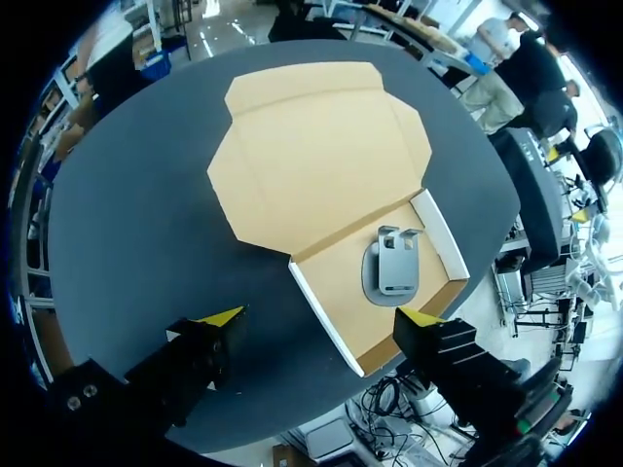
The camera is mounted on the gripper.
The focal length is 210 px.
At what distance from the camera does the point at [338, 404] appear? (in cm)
Somewhere near 20.1 cm.
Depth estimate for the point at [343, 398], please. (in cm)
I'd say 20.4 cm.
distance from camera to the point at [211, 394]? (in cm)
17.2 cm or so.
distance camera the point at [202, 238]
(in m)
Somewhere near 0.213 m.
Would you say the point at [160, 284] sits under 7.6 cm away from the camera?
No
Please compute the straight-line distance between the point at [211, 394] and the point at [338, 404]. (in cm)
Around 16.1 cm.
